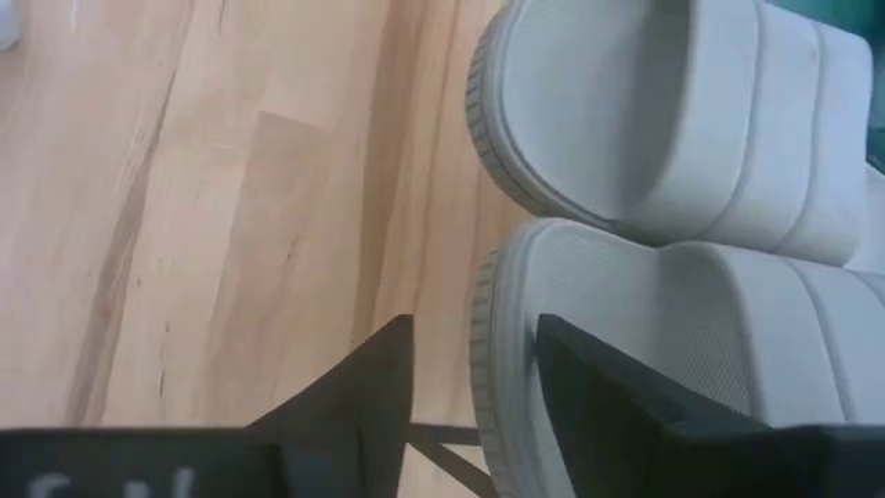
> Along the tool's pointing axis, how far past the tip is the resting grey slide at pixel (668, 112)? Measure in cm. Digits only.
5.6
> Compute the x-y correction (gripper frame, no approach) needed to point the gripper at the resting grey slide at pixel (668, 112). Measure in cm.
6.4 to the right, 4.8 up
